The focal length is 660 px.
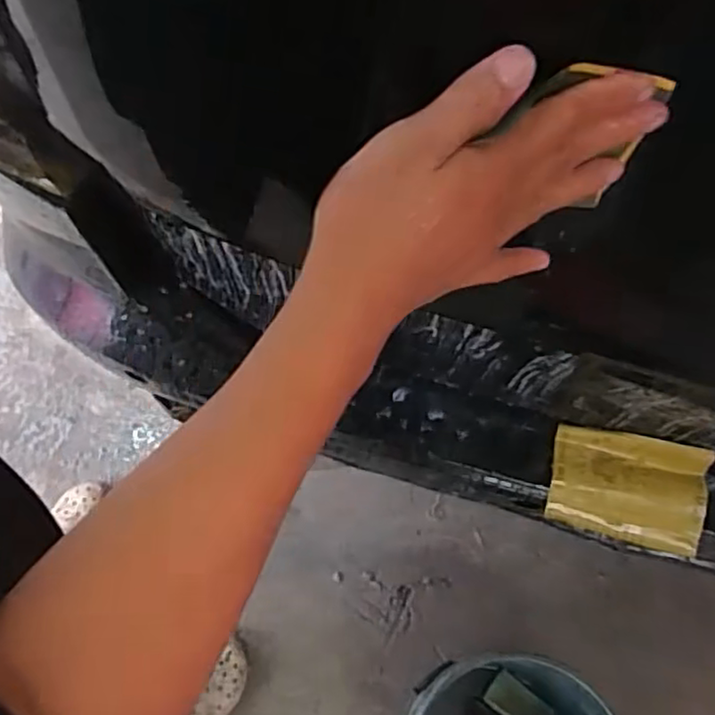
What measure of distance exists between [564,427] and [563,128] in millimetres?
393

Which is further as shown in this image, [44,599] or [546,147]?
[546,147]

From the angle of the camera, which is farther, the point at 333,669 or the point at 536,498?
the point at 333,669

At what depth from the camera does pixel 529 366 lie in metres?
0.555

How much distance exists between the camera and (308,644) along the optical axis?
44.91 inches

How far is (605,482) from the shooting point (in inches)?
24.10

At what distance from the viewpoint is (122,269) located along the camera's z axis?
0.554 m

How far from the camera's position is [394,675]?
1.132 m

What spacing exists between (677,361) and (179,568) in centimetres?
33.5

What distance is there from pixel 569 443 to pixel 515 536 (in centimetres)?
69.6

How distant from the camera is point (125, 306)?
62.8 centimetres

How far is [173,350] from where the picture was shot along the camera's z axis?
25.07 inches

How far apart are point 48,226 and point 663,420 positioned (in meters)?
0.594

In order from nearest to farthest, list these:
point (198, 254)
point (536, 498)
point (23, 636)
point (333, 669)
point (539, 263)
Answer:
point (23, 636), point (539, 263), point (198, 254), point (536, 498), point (333, 669)

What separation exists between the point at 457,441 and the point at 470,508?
69.4 centimetres

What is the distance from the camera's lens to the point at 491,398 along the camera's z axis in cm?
62.7

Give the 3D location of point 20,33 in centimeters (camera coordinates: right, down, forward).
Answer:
(-20.8, -19.9, 41.0)

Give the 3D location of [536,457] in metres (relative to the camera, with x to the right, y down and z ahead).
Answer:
(0.169, 0.095, 0.623)

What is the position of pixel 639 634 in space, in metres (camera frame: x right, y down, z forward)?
(0.495, 0.486, 1.144)

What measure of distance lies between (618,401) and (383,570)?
768mm

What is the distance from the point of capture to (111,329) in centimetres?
64.3

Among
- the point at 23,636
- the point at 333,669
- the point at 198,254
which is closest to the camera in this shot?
the point at 23,636

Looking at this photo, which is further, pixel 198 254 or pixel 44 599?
pixel 198 254
